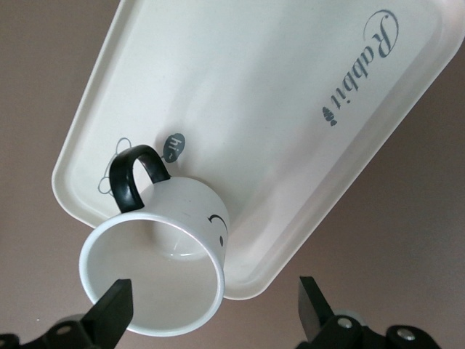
how far left-right is the black handle relative to the hand
(1) left: 0.057 metres
(2) right: 0.057 metres
=> 1
Where's the tray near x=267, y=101 relative to you, gripper frame, all three ways?
(1) left: 0.036 metres, down: 0.117 metres, forward: 0.071 metres
(2) right: 0.036 metres, down: 0.117 metres, forward: 0.071 metres
(3) right: 0.036 metres, up: 0.117 metres, forward: 0.071 metres
(4) left: 0.036 metres, up: 0.117 metres, forward: 0.071 metres
=> 3
Distance the end effector must still advance to draw even with the black handle? Report lengths in m.
=> 0.014 metres
sideways offset the cup vs gripper
(1) right: 0.056 metres
(2) left: 0.056 metres
=> 2
What distance along the pointing axis separates the jaws from the cup?
(1) 0.050 metres
(2) 0.025 metres
(3) 0.012 metres
(4) 0.102 metres
=> 4
